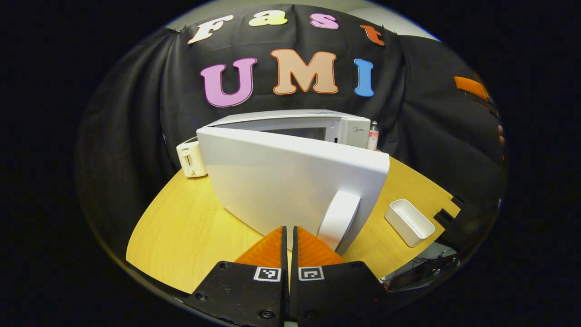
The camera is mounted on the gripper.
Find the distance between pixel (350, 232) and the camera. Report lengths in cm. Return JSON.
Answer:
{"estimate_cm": 13.6}
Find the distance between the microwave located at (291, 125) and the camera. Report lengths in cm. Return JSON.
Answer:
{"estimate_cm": 29.5}
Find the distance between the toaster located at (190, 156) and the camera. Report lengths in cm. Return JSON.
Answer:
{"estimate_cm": 45.9}
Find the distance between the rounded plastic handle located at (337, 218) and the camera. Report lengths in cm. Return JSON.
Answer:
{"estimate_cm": 10.9}
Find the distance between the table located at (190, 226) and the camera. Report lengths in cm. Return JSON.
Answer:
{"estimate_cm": 27.7}
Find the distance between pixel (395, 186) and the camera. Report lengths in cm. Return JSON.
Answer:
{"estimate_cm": 41.0}
